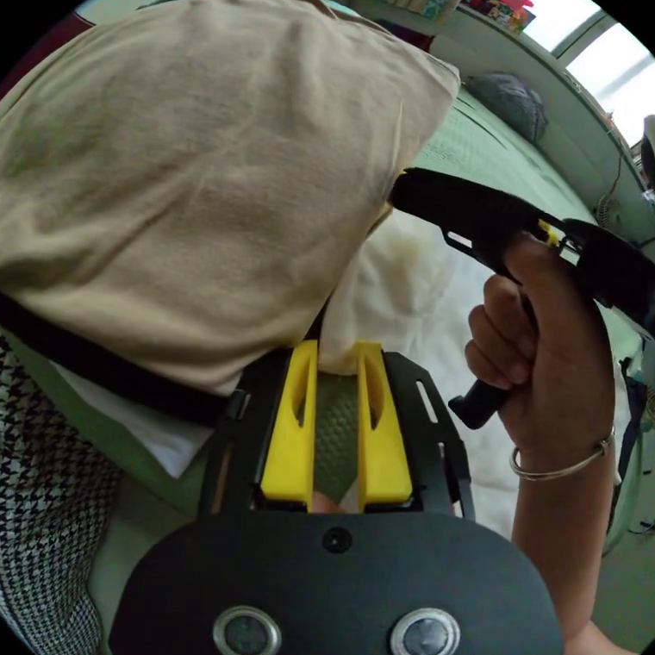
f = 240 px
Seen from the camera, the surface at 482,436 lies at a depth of 19.1cm.
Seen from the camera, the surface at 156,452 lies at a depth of 12.7cm.
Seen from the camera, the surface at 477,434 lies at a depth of 19.0cm.
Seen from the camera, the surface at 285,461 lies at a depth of 6.6cm.
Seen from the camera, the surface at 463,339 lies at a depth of 20.2cm.
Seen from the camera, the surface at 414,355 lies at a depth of 19.3cm.
